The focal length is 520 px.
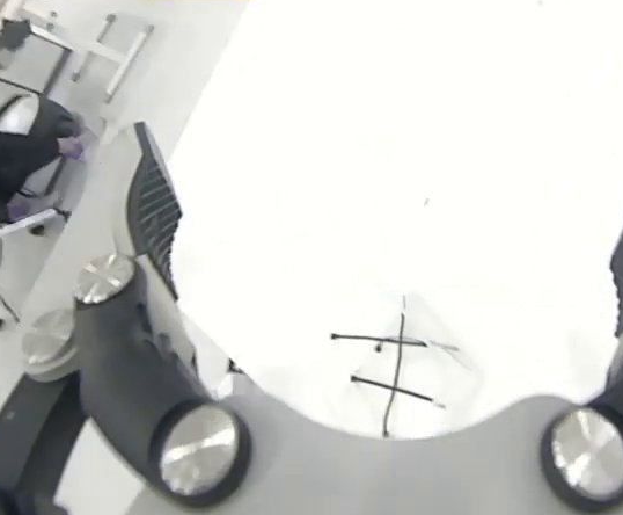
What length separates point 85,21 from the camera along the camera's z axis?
12.211 feet

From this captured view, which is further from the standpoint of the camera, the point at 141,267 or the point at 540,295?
the point at 540,295

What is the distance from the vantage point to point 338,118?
557mm

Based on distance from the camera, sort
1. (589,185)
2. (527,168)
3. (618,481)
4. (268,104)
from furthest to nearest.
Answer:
(268,104), (527,168), (589,185), (618,481)

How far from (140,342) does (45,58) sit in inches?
164.62

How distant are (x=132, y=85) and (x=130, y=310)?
10.037 feet

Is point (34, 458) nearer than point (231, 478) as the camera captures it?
No

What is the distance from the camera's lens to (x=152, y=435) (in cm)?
7.7

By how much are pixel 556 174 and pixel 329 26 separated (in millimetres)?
368

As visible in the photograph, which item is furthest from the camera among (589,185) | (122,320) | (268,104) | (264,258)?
(268,104)

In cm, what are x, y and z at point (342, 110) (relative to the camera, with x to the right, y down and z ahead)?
(3.3, -15.9, 55.3)

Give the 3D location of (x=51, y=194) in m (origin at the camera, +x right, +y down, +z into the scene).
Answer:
(-1.304, -0.371, 2.937)

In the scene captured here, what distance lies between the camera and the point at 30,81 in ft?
11.755

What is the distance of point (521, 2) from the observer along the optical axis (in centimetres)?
40.3

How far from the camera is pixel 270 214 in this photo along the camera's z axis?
606 mm

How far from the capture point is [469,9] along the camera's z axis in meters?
0.446

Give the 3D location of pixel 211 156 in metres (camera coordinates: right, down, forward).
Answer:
(-0.134, -0.142, 0.727)

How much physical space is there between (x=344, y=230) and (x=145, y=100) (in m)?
2.454

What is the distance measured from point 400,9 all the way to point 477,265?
297 millimetres

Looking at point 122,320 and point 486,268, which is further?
point 486,268

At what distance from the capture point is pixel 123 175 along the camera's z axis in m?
0.109

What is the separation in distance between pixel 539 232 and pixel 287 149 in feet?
1.075

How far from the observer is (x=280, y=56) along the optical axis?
66.3cm
